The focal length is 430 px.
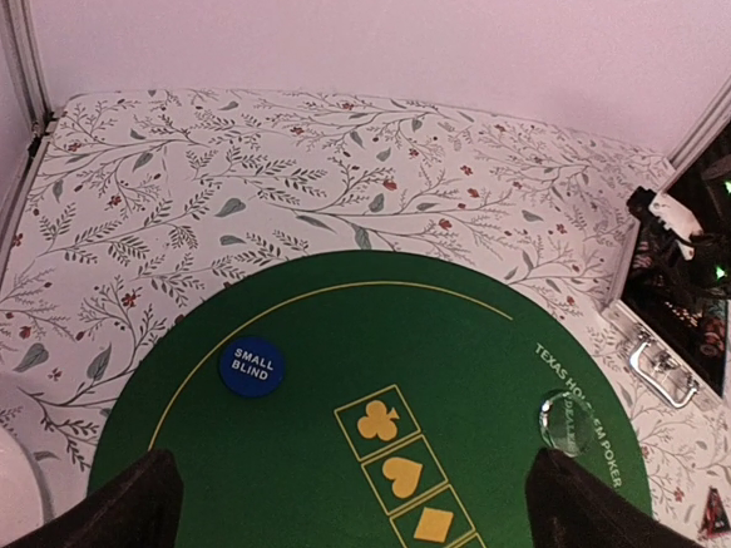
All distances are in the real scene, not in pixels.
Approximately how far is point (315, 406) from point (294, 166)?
0.837 ft

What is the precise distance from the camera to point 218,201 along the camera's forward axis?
15.32 inches

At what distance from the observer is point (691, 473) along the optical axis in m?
0.347

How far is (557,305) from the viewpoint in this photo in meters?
0.427

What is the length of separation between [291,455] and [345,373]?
0.255ft

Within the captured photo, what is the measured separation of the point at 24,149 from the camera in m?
0.398

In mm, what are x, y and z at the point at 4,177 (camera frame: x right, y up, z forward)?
(-412, 108, 358)

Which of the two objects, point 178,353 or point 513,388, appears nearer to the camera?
point 178,353

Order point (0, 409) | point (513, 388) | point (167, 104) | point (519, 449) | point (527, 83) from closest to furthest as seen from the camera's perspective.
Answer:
1. point (0, 409)
2. point (519, 449)
3. point (513, 388)
4. point (167, 104)
5. point (527, 83)

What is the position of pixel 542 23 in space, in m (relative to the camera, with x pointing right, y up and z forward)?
(0.248, 0.345, 0.489)

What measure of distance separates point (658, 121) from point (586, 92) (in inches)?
9.55

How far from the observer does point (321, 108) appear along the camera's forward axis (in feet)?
1.677

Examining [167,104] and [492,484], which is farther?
[167,104]

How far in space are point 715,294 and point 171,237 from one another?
0.563 meters

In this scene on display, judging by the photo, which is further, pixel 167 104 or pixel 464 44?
pixel 464 44

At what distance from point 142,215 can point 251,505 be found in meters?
0.270

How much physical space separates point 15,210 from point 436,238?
43.6cm

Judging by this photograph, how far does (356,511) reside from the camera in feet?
0.882

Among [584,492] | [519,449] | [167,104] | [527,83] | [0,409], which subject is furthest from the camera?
[527,83]

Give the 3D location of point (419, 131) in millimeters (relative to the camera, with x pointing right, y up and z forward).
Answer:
(71, 186, 534)

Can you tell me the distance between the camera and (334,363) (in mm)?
329

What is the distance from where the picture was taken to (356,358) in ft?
1.103

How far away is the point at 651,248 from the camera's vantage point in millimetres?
432
